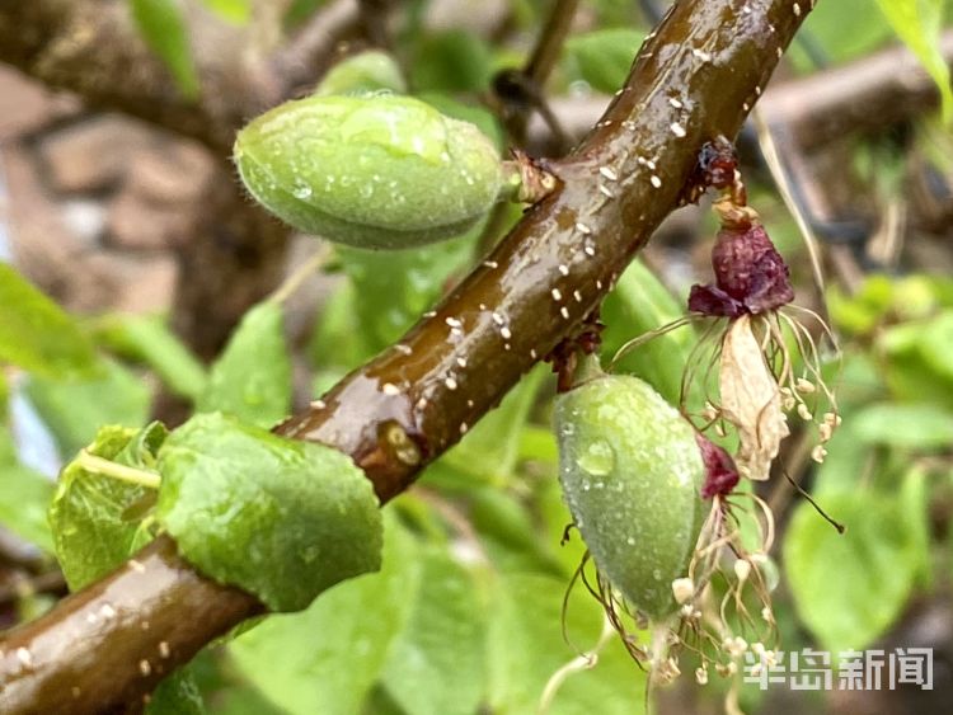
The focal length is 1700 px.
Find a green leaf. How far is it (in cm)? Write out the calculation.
Location: (266, 509)
Opposite edges: (159, 461), (378, 560)
Apparent span = sqrt((378 - 159)^2 + (560 - 461)^2) = 240 px
True span: about 1.6 cm
Depth = focal length * true span / apparent span = 1700 * 1.6 / 240 = 11.3 cm
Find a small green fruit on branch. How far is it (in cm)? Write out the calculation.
Location: (370, 170)
Opposite edges: (235, 155), (505, 183)
Apparent span = sqrt((505 - 235)^2 + (183 - 155)^2) = 271 px
True span: about 1.9 cm
Depth = focal length * true span / apparent span = 1700 * 1.9 / 271 = 11.9 cm
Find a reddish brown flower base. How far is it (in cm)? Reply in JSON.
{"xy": [742, 269], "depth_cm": 12.4}
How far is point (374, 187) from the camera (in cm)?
12.1
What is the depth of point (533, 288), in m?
0.121
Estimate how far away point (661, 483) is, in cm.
12.0
